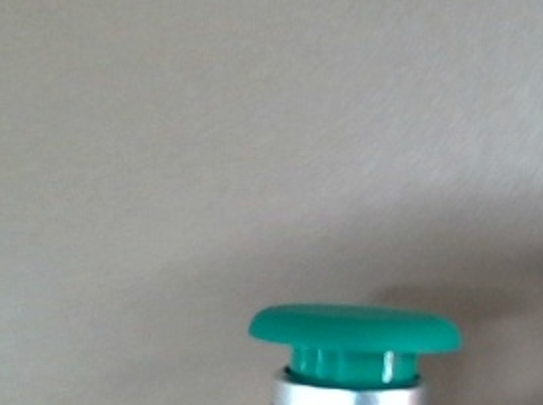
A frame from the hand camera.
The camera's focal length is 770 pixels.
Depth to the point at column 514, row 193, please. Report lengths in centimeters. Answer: About 18.8 cm.
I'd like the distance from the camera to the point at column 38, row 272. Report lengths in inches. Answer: The camera is 9.0 in from the point at column 38, row 272.
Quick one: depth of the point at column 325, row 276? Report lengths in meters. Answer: The point at column 325, row 276 sits about 0.203 m away.
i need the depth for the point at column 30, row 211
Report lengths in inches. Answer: Roughly 9.0 in from the viewpoint.
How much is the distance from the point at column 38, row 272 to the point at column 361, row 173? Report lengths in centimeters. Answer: Looks like 9.6 cm.
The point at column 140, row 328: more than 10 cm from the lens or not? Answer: Yes
